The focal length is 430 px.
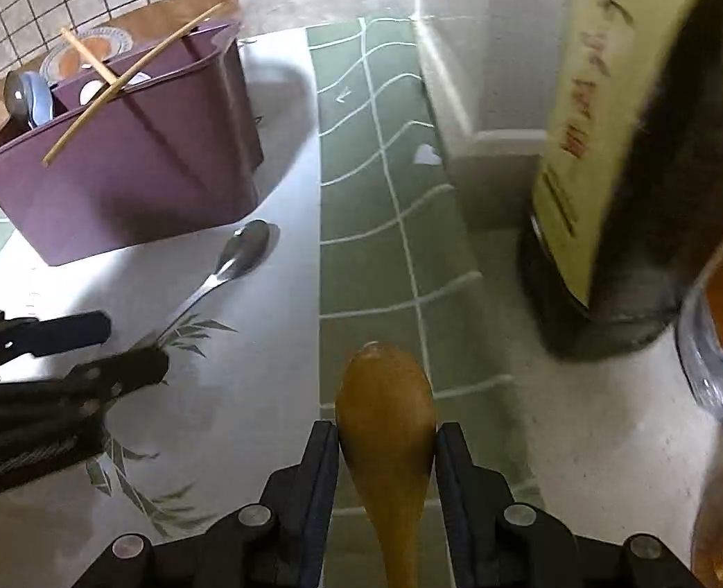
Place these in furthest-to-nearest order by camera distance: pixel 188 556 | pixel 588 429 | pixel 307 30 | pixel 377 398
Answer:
pixel 307 30 → pixel 588 429 → pixel 377 398 → pixel 188 556

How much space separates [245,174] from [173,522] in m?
0.188

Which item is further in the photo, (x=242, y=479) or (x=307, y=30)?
(x=307, y=30)

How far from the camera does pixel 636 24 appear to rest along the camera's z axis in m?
0.075

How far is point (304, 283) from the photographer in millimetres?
220

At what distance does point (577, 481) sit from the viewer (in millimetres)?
148

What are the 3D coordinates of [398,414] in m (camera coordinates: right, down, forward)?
(0.009, 0.031, 0.108)

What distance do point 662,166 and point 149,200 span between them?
246mm

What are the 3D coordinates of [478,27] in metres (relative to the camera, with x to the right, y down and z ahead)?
(0.050, -0.121, 0.159)

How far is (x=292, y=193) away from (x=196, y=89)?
9.7cm

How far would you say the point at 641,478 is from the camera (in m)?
0.143

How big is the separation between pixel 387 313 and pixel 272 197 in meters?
0.114

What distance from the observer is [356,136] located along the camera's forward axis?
0.256 metres

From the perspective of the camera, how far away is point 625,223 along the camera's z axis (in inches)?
4.51

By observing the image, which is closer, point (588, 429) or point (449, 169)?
point (588, 429)

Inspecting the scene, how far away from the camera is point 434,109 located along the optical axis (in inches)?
8.65

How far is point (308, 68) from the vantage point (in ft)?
1.011

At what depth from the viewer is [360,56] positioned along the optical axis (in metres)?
0.280

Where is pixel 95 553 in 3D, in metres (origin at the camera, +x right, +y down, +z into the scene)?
(-0.128, 0.117, 0.143)

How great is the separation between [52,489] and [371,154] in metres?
0.260

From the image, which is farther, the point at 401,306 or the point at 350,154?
the point at 350,154

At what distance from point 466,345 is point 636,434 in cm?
9.0

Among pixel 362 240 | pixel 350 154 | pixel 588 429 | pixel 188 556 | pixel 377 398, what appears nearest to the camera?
pixel 188 556
